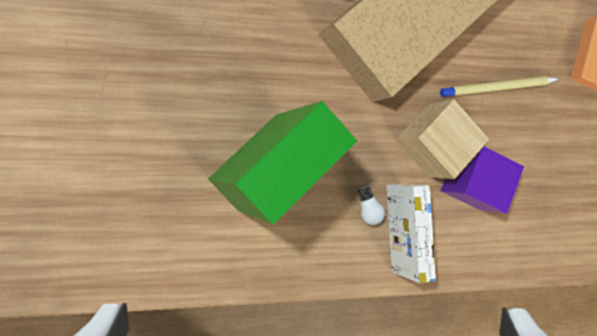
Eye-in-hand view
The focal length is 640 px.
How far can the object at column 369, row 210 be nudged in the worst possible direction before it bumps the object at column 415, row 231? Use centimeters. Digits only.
0.9
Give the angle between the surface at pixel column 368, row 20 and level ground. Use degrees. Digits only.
0
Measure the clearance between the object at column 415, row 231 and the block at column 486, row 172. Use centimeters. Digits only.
4.3
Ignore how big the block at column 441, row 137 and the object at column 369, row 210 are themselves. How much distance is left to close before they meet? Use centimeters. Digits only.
5.5
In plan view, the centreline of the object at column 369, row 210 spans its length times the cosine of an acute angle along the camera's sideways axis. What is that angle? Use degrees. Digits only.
68
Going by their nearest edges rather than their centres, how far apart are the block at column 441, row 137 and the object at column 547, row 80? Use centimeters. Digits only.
1.5
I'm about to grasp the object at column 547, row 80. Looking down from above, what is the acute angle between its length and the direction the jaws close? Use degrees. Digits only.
8
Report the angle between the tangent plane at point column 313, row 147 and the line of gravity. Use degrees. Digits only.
90
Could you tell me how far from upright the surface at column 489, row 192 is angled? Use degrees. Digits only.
90
